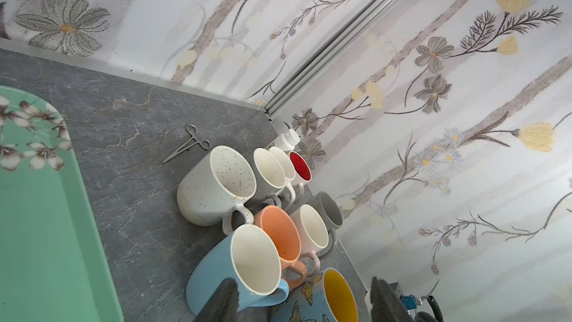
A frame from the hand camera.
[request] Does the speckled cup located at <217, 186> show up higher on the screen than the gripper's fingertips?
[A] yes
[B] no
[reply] A
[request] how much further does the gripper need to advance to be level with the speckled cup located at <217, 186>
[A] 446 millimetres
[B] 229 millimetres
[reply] B
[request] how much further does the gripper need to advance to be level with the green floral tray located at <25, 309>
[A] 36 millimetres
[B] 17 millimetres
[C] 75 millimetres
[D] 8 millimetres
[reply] C
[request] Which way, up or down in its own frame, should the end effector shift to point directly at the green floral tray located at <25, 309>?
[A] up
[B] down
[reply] B
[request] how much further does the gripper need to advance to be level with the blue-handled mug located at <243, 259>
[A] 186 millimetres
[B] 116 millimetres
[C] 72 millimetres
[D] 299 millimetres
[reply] A
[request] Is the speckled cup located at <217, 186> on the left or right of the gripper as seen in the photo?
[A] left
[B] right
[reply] A
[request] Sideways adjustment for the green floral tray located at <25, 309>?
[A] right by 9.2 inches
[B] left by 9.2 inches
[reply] B
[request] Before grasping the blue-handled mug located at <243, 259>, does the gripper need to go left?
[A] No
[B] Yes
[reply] B
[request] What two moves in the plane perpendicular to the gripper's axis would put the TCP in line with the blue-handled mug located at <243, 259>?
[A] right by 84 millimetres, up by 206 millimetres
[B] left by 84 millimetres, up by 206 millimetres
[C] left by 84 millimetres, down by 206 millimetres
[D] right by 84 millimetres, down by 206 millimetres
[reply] C
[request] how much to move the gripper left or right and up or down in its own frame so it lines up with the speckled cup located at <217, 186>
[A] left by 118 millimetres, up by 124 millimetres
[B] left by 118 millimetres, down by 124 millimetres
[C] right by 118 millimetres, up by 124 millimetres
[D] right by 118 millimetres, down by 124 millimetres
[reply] B
